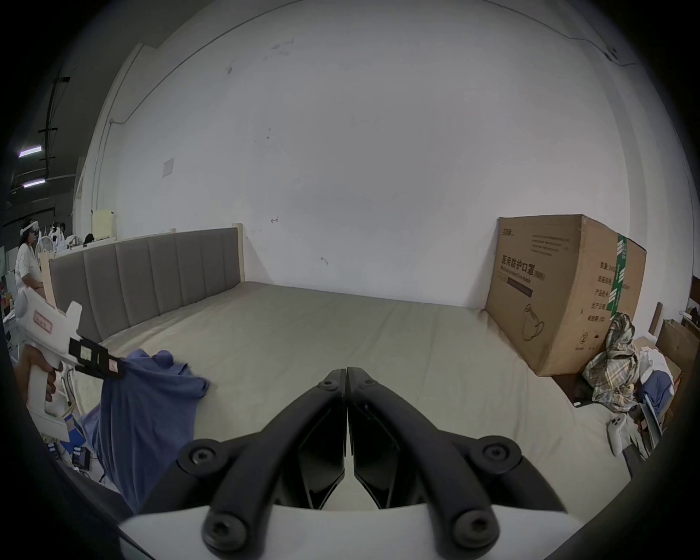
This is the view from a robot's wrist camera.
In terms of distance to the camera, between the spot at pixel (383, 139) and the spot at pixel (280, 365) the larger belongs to the spot at pixel (383, 139).
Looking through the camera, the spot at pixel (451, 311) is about 932 millimeters away.
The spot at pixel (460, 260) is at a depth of 968 millimeters.
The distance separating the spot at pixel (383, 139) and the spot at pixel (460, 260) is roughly 740 millimeters.
